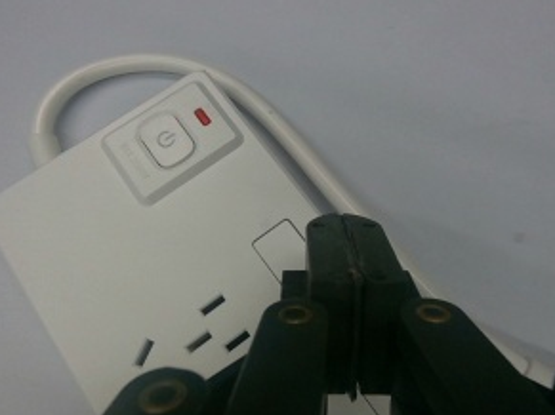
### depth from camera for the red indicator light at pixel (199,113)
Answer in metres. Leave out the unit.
0.135

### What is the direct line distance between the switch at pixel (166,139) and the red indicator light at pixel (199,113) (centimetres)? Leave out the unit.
1.4

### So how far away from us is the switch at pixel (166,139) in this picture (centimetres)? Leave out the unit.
13.2

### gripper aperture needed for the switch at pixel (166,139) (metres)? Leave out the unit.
0.013

